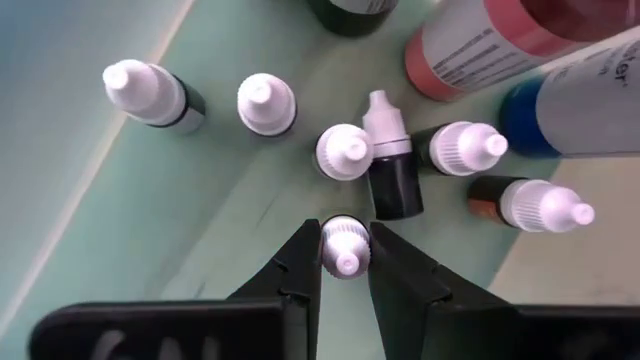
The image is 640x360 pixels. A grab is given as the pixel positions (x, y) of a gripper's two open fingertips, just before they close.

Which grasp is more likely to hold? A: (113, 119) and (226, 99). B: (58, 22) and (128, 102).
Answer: A

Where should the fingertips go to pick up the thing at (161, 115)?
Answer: [[143, 155], [198, 54]]

